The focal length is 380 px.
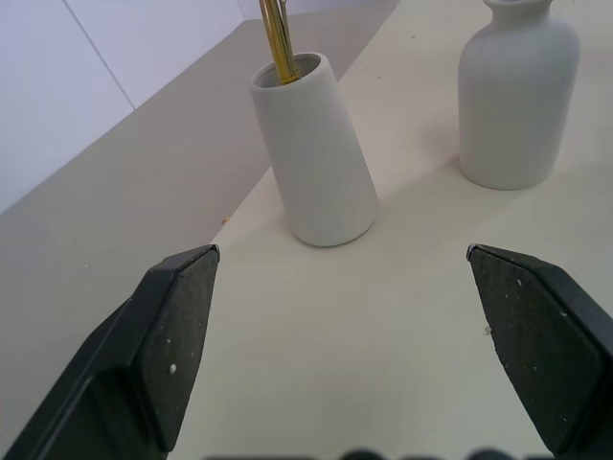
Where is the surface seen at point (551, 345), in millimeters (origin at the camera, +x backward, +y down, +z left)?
(-69, 21, -45)

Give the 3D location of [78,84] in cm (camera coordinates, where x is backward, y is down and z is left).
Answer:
(-60.8, -24.1, 37.5)

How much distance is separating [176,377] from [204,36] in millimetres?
898

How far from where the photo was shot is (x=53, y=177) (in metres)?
0.575

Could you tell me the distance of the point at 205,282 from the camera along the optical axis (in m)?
0.094

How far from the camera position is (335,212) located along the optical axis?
0.282m

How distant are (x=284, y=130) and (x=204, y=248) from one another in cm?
15.8

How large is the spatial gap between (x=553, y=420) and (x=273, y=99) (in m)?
0.207

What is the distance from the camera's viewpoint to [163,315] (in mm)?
66

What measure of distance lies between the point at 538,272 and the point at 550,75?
0.730ft

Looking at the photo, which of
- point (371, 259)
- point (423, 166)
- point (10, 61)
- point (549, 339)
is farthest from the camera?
point (10, 61)

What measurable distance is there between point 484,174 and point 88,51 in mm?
645

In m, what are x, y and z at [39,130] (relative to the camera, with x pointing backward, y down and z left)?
(-0.569, -0.156, 0.411)

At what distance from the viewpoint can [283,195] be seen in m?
0.288

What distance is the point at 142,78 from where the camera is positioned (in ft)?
2.311

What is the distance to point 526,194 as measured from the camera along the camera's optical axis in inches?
11.53

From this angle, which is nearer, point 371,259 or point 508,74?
point 508,74

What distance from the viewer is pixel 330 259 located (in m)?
0.301

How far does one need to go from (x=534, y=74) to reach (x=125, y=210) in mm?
422

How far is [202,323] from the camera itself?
0.090 meters

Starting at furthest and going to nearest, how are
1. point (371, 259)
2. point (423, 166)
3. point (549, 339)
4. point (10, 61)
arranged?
point (10, 61) > point (423, 166) > point (371, 259) > point (549, 339)

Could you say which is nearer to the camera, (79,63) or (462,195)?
(462,195)

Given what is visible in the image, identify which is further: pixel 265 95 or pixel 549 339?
pixel 265 95
